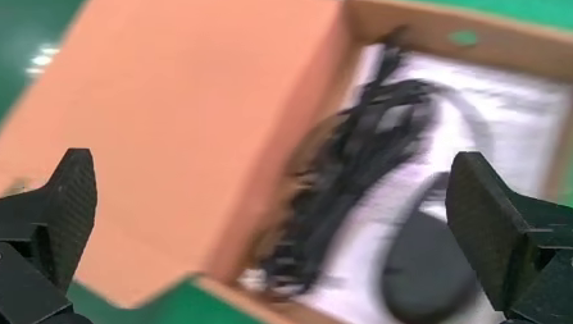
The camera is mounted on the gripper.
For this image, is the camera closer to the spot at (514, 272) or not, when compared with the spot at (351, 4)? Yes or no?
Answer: yes
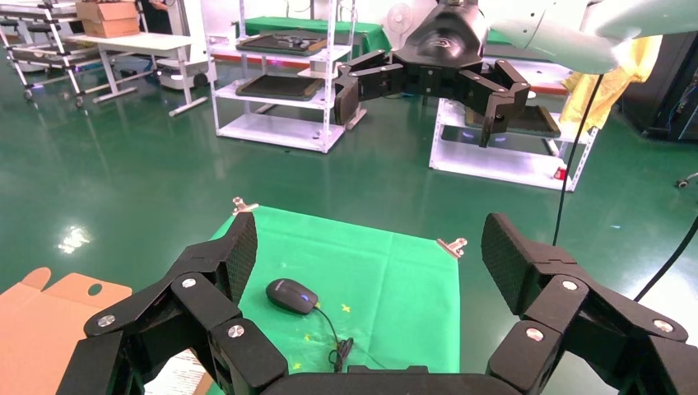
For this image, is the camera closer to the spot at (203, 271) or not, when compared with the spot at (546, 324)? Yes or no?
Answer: no
